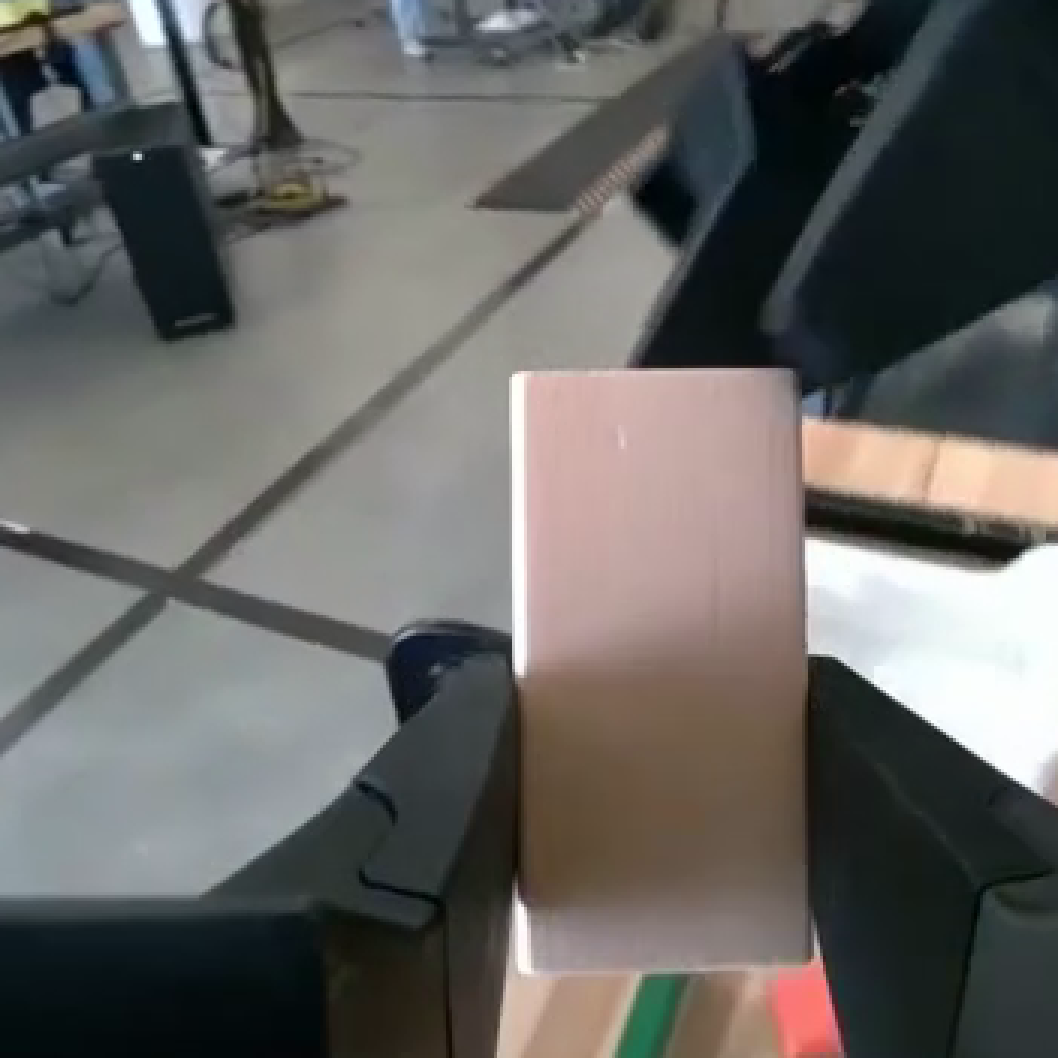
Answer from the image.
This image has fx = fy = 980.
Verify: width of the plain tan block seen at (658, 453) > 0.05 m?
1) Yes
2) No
2

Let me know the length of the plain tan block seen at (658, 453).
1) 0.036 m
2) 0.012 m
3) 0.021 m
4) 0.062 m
4

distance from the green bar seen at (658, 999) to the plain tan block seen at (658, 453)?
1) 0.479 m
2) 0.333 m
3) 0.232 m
2

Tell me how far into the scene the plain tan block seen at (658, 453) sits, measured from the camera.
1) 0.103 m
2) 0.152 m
1

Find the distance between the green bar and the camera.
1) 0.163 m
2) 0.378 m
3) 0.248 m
2

